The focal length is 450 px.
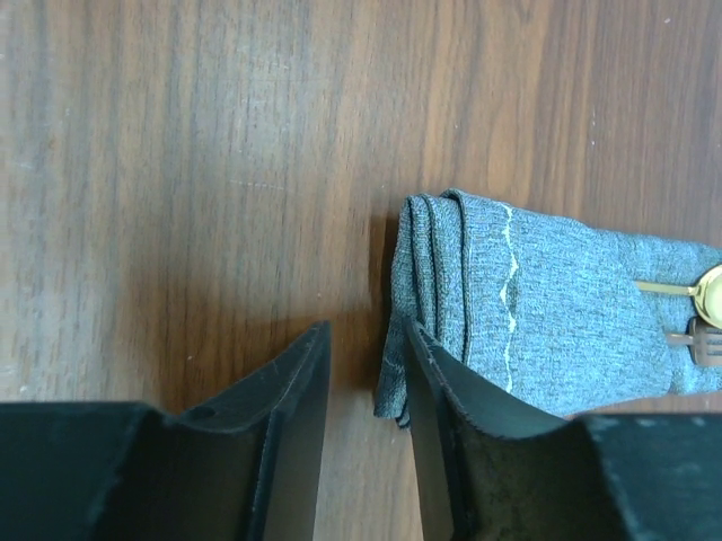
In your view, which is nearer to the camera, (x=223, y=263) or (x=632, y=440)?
(x=632, y=440)

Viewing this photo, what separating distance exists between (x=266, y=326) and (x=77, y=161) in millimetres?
71

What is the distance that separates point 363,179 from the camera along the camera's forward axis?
0.16 metres

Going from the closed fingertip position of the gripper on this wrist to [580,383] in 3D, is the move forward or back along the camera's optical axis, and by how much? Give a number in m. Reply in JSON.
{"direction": "forward", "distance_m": 0.037}

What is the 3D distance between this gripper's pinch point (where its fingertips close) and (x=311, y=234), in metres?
0.04

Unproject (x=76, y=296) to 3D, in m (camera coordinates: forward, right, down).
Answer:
(0.119, -0.080, 0.005)

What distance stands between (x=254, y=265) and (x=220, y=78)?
0.192 feet

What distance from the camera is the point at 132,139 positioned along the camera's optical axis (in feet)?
0.41

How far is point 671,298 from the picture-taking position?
0.22m

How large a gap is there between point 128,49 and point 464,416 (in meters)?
0.13

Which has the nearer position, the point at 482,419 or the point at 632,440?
the point at 632,440

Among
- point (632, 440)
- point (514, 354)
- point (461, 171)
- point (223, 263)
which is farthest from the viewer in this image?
point (461, 171)

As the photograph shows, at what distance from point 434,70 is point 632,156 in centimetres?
13.9

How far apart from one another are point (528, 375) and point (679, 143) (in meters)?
0.20

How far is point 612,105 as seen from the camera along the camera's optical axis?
0.766 feet

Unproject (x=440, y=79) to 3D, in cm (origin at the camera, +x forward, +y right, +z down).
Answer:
(17.7, 2.8, -7.9)

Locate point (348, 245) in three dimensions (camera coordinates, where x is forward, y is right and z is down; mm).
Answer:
(159, -8, -12)

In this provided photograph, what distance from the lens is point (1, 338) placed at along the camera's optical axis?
0.11 meters

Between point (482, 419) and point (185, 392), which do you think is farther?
point (185, 392)

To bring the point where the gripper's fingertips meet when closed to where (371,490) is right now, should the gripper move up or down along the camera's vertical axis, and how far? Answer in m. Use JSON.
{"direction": "down", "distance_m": 0.063}

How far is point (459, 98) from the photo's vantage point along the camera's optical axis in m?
0.18

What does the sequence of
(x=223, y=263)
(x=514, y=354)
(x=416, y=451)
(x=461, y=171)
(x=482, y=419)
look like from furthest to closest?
(x=461, y=171), (x=514, y=354), (x=223, y=263), (x=416, y=451), (x=482, y=419)

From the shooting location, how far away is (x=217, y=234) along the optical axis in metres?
0.14

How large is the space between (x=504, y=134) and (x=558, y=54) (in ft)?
0.19

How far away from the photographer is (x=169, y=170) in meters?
0.13

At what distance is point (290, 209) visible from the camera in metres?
0.15

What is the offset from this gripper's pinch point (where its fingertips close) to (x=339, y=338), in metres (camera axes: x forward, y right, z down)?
(0.009, -0.010, 0.004)
